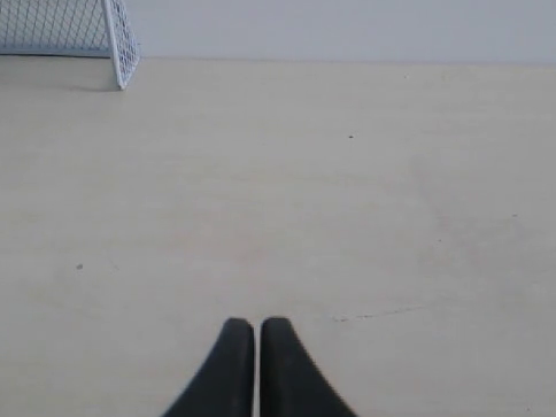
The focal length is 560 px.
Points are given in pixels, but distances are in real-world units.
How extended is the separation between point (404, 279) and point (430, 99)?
0.269 metres

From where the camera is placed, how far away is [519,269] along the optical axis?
386 mm

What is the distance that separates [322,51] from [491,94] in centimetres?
18.7

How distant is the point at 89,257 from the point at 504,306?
274 mm

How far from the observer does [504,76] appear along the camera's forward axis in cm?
62.8

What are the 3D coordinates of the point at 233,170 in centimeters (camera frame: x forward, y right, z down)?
(47.4, -3.7, -3.2)

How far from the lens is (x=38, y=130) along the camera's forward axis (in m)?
0.519

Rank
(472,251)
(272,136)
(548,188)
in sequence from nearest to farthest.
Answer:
(472,251) < (548,188) < (272,136)

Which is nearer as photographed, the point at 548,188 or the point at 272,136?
the point at 548,188

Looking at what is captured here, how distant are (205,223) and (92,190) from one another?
0.102 m

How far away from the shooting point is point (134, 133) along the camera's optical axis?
51.8cm

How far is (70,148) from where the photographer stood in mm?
495

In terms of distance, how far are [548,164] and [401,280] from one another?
20.6 cm

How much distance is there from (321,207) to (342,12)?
0.913ft

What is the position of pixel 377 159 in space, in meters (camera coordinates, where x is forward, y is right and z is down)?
(0.491, 0.086, -0.043)

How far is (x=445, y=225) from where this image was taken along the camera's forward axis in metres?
0.421

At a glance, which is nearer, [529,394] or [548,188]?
[529,394]

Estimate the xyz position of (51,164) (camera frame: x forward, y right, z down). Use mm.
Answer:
(475, -191, -37)

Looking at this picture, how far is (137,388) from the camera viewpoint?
1.004 feet

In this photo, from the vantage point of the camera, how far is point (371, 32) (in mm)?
627

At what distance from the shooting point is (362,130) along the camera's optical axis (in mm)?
531

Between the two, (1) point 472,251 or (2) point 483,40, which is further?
(2) point 483,40

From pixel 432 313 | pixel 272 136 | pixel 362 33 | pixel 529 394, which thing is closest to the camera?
pixel 529 394
